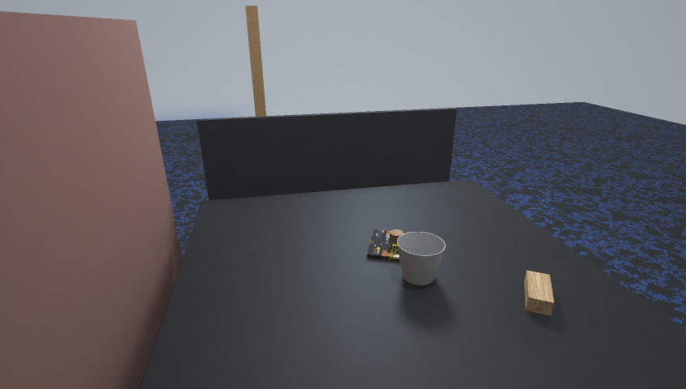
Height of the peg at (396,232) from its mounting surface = 0.021 meters
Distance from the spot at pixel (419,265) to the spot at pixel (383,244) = 0.154 meters
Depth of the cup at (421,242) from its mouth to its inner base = 0.063 meters
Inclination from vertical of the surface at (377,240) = 90 deg
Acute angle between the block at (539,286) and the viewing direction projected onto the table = 21 deg
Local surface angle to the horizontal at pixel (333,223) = 0 deg
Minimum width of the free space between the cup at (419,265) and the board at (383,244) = 0.016 meters
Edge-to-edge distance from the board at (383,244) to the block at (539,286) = 0.210 meters
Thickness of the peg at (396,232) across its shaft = 0.028 meters
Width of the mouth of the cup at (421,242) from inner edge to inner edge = 0.084 meters
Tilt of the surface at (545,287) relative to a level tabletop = 0 deg
